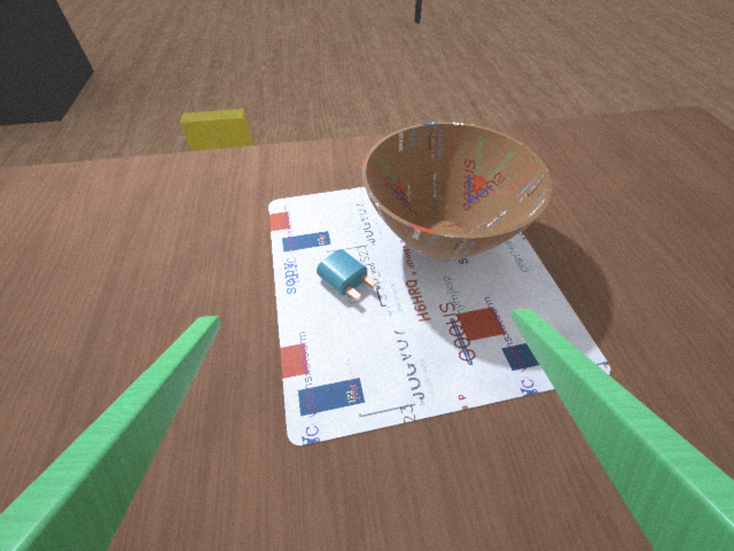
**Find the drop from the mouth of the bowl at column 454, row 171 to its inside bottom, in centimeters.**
9.0

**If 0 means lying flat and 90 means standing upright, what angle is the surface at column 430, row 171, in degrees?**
58

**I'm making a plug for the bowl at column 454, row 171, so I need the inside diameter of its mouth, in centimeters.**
16.7

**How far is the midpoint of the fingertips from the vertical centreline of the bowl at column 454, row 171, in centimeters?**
24.3

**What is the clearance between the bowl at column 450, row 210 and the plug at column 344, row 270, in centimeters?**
4.4

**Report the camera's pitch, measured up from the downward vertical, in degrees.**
39

